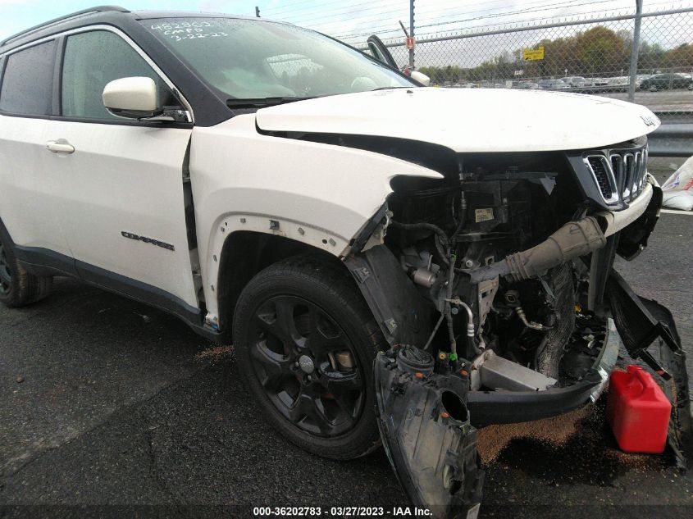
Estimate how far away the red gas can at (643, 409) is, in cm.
216.0
